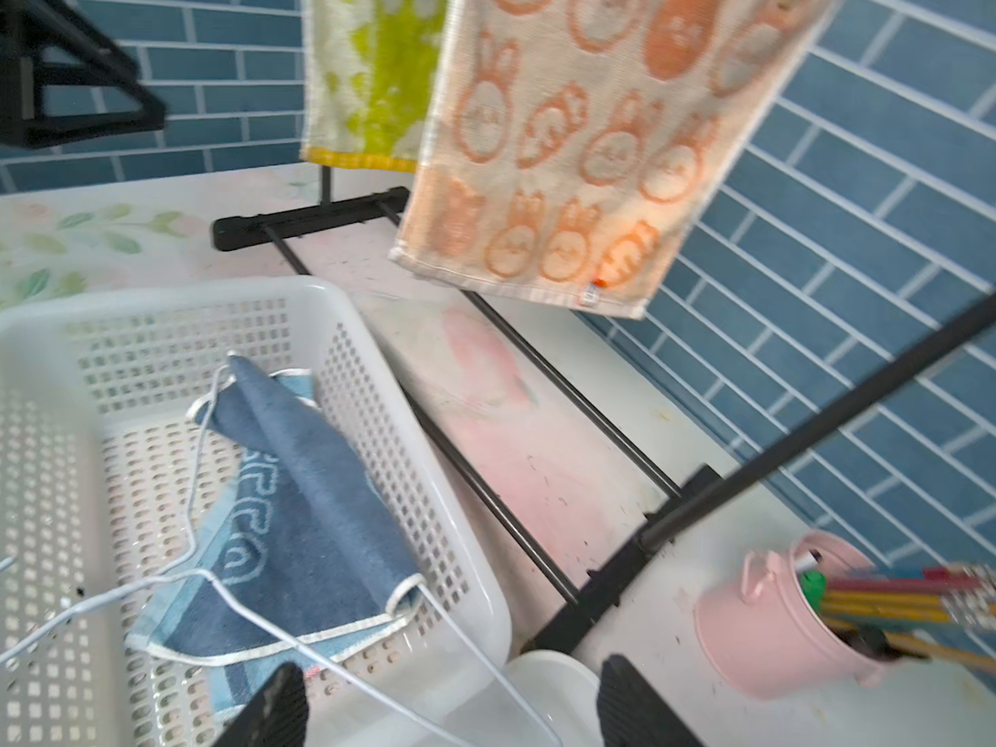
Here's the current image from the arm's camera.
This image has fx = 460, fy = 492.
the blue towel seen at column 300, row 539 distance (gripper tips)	29.5 cm
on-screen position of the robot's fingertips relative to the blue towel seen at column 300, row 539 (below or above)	Below
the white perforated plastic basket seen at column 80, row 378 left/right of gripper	Left
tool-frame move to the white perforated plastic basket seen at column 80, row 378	Left by 29.8 cm, down by 5.1 cm and forward by 28.0 cm
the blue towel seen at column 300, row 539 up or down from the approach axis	Down
